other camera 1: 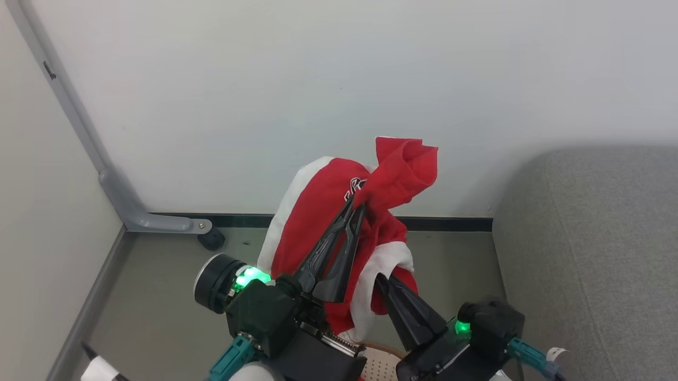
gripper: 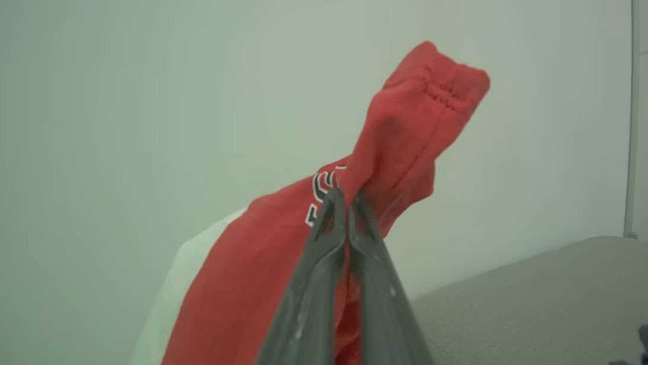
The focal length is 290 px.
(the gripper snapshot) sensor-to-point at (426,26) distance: 704mm.
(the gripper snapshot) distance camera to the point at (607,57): 882mm.
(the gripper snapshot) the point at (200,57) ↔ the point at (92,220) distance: 338mm.
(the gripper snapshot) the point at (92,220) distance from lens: 495mm.
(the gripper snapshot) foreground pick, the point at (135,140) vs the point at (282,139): The point at (135,140).
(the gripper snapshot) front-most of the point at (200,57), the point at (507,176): The point at (200,57).
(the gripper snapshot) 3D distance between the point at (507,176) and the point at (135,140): 946mm.
